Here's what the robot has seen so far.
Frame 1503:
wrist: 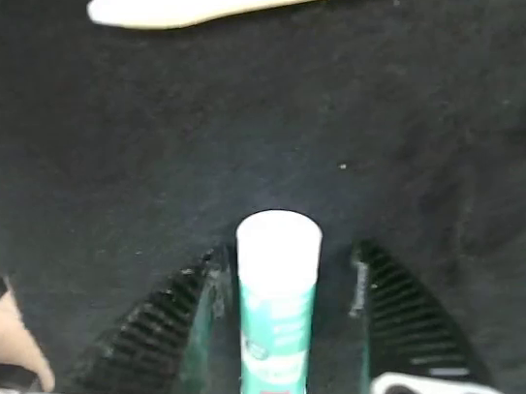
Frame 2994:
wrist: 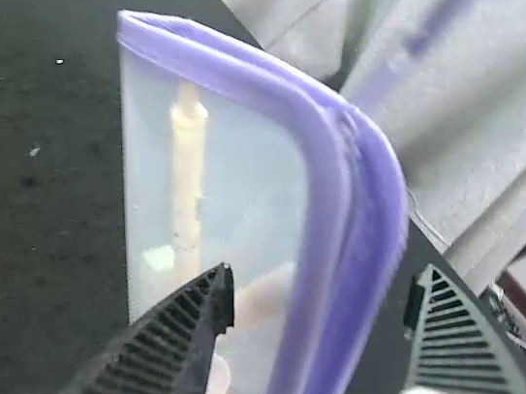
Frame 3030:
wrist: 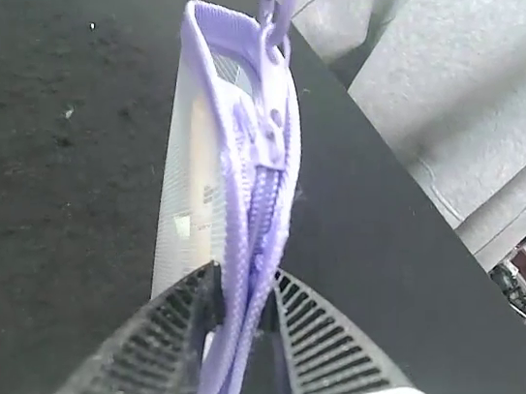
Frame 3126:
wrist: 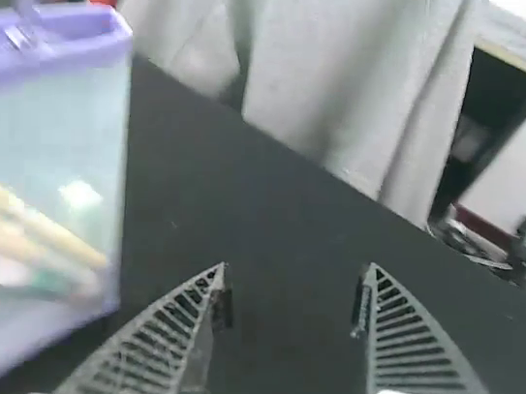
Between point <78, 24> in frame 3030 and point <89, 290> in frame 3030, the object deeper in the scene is point <78, 24> in frame 3030.
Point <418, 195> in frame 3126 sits 69.9 centimetres from the camera.
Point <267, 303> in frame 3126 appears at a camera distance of 38.1 centimetres.
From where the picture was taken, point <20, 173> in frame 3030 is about 30.1 centimetres away.
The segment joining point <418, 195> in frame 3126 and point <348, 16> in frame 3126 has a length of 30.0 centimetres.
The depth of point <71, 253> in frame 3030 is 29.0 centimetres.
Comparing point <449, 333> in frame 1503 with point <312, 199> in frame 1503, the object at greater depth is point <312, 199> in frame 1503.
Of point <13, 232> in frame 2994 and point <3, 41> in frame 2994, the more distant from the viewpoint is point <3, 41> in frame 2994.
